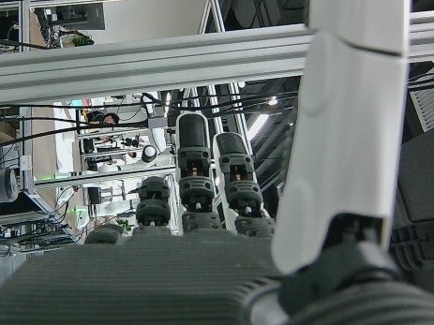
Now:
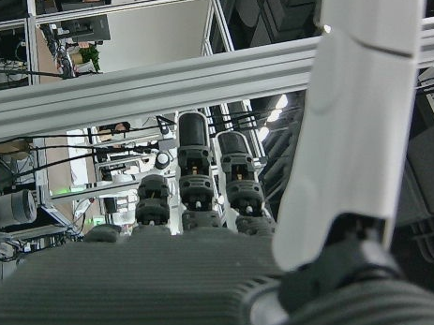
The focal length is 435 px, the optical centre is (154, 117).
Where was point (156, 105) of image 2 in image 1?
[148, 80]
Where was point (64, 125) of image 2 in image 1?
[53, 95]
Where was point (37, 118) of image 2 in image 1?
[23, 86]
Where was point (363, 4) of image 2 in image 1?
moved
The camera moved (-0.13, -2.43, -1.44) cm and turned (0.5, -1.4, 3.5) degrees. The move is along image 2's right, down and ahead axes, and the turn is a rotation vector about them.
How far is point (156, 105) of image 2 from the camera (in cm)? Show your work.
Same point in image 1: (148, 80)
Lens distortion: small
With the camera's turn undone = (148, 80) rotated by (-0.5, 1.4, -3.5) degrees = (156, 84)
Parallax in y = 84 - 105 = -21 px
Pixels from centre = 84 - 117 = -33 px
Depth = (focal length · move down - pixels from centre · move ahead) / parallax = (435 · (-2.43) - (-33) · (-1.44)) / (-21) = (-1057.05 - 47.52) / (-21) = -1104.57 / (-21) = 52.6 cm
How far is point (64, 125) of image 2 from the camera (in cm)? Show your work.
Same point in image 1: (53, 95)
Lens distortion: small
With the camera's turn undone = (53, 95) rotated by (-0.5, 1.4, -3.5) degrees = (63, 105)
Parallax in y = 105 - 125 = -20 px
Pixels from centre = 105 - 117 = -12 px
Depth = (focal length · move down - pixels from centre · move ahead) / parallax = (435 · (-2.43) - (-12) · (-1.44)) / (-20) = (-1057.05 - 17.28) / (-20) = -1074.33 / (-20) = 53.7 cm
